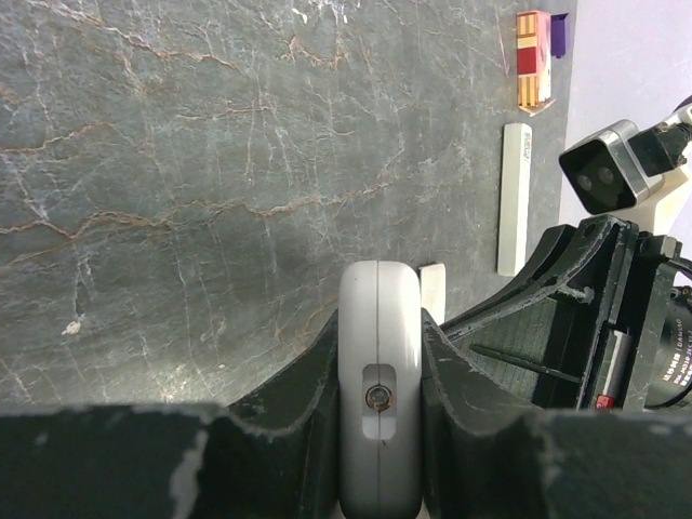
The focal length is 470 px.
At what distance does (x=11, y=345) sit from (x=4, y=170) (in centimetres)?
4.4

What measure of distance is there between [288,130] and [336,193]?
0.143 feet

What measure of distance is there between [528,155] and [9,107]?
0.43 meters

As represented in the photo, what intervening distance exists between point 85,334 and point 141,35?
0.09 metres

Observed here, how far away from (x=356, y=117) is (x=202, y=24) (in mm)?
96

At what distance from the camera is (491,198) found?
43.3cm

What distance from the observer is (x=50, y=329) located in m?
0.13

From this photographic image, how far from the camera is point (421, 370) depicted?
3.51 inches

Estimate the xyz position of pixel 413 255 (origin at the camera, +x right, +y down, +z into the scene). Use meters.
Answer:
(0.046, -0.003, 0.310)

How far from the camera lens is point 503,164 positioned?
447 millimetres

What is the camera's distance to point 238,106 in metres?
0.18

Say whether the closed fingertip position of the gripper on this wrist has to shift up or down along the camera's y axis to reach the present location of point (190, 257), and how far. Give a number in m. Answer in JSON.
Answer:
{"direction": "up", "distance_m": 0.020}

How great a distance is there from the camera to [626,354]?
194 millimetres

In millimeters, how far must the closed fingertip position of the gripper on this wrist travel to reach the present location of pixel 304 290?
78

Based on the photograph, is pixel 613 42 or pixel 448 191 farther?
pixel 613 42

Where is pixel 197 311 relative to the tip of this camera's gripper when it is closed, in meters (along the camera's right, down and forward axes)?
(-0.064, 0.000, 0.024)

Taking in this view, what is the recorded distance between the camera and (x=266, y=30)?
18.8 cm

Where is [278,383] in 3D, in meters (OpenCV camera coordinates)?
(-0.013, 0.023, 0.090)

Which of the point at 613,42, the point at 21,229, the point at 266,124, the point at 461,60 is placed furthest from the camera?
the point at 613,42

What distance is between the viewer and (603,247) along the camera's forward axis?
8.03 inches

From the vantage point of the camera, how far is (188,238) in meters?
0.17

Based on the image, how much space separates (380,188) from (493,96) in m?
0.22

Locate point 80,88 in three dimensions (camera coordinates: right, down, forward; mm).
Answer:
(-72, -47, 134)

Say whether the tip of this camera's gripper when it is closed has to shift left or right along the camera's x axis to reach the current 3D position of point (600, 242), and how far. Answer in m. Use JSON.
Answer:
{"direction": "right", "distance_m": 0.104}

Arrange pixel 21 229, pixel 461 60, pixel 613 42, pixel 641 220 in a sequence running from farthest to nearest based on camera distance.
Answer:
pixel 613 42, pixel 461 60, pixel 641 220, pixel 21 229

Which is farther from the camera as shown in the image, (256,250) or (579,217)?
(579,217)
